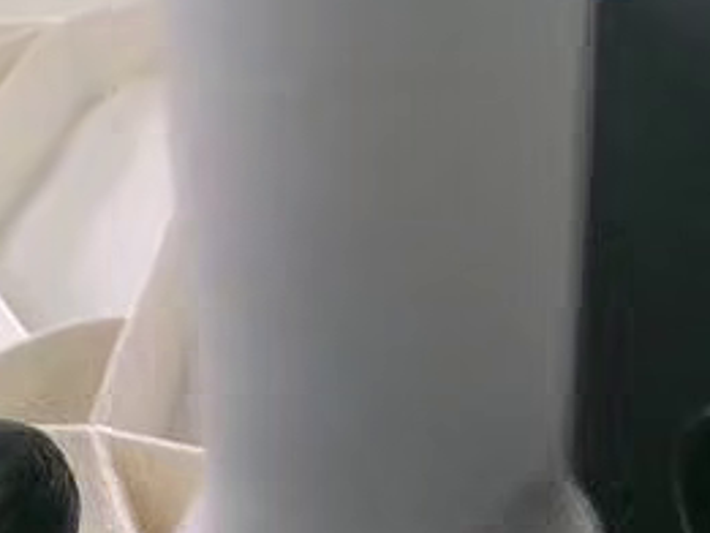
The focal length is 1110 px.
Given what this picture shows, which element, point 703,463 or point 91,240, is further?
point 91,240

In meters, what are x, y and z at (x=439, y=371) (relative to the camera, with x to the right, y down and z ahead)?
(0.007, 0.008, 0.088)

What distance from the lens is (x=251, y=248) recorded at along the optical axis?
0.086 m

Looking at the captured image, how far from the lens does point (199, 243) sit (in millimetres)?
90

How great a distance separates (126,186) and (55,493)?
0.249 meters

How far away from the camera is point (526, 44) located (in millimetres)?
81

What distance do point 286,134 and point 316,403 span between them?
23mm

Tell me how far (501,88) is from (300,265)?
20mm

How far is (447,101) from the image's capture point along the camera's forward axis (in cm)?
7.9

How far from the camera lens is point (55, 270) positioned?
0.276 m

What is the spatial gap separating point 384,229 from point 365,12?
0.052 ft

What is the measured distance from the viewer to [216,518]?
10.3 centimetres

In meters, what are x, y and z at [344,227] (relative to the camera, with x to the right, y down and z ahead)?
(-0.001, -0.003, 0.082)

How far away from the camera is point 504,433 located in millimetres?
95

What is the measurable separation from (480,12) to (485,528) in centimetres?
4.5

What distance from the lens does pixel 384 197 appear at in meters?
0.081

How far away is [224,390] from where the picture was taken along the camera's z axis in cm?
9.5

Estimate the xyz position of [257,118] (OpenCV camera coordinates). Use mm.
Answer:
(-7, -11, 81)

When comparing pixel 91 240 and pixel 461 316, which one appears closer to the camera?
pixel 461 316
